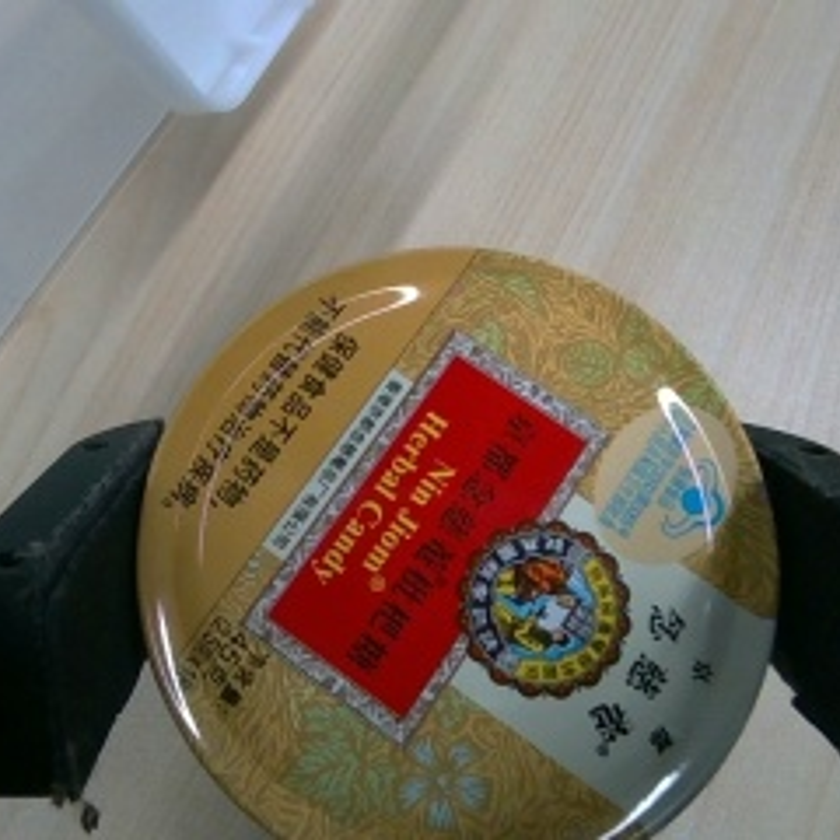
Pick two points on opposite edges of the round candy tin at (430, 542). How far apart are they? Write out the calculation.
Actual size: about 6.5 cm
Endpoints: (141, 542), (771, 542)
Apparent size = 771 - 141 = 630 px
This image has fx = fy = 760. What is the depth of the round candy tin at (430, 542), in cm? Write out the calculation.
Depth = focal length * actual size / apparent size = 760 * 6.5 / 630 = 7.8 cm
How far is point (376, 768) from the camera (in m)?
0.07
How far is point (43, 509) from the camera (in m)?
0.07
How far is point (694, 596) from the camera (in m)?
0.08
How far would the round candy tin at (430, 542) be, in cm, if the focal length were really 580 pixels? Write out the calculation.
Depth = focal length * actual size / apparent size = 580 * 6.5 / 630 = 6.0 cm
